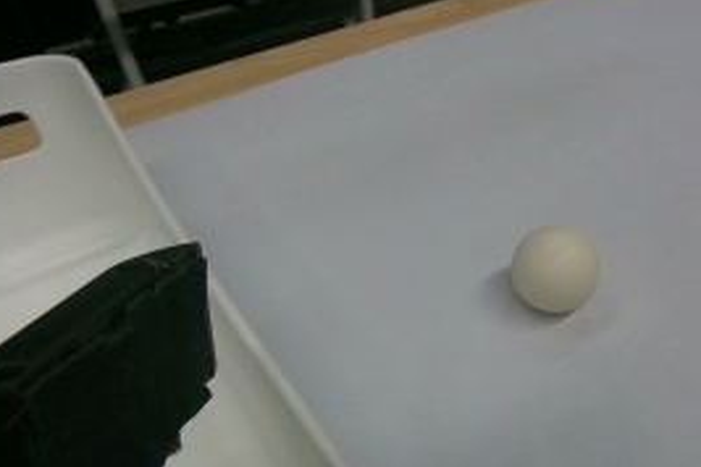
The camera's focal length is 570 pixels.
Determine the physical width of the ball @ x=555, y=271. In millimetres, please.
About 41 millimeters.
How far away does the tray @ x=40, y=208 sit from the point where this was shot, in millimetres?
About 284 millimeters.
